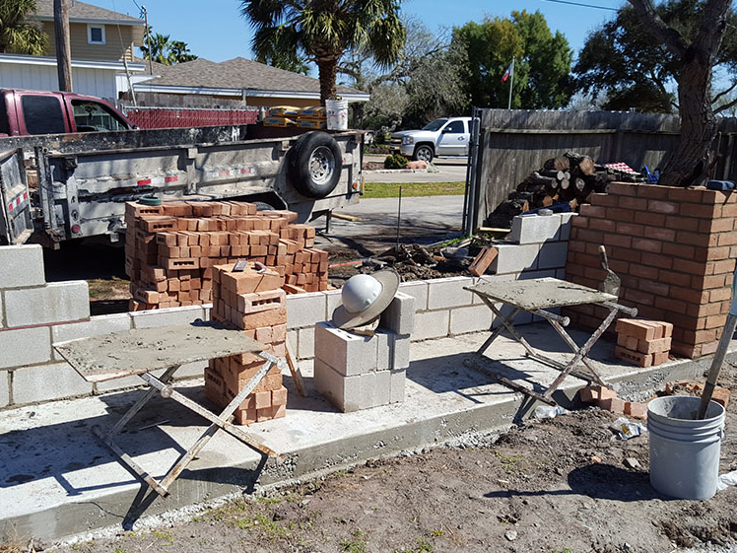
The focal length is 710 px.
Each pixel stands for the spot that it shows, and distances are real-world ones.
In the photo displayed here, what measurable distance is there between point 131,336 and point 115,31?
29.0 m

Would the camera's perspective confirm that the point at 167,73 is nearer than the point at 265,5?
No

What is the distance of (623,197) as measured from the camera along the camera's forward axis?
6.84 meters

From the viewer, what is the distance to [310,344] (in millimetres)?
5953

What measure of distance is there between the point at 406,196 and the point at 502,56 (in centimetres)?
3163

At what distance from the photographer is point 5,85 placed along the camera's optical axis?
2141cm

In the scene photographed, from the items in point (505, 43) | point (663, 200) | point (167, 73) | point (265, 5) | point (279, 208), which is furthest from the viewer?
point (505, 43)

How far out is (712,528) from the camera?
4021mm

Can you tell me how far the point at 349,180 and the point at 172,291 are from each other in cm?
484

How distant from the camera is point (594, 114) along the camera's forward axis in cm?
1389

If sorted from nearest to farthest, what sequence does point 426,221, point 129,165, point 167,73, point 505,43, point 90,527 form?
point 90,527, point 129,165, point 426,221, point 167,73, point 505,43

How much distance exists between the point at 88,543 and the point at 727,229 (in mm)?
5574

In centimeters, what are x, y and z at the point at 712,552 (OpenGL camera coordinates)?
(185, -149, -386)

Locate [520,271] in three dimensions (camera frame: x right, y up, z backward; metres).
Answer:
(1.52, 0.05, -7.15)

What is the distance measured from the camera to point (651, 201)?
6552 mm

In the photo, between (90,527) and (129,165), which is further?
(129,165)

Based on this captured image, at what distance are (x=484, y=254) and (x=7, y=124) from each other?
22.4 ft

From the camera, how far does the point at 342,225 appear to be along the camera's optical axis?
12.8m

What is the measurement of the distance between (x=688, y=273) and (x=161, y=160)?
5.56 m

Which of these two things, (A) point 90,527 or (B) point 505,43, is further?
(B) point 505,43

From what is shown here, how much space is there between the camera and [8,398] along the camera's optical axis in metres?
4.69

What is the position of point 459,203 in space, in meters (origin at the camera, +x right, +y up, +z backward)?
(2.16, 1.73, -16.87)

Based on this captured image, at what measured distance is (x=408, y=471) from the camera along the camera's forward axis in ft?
14.6
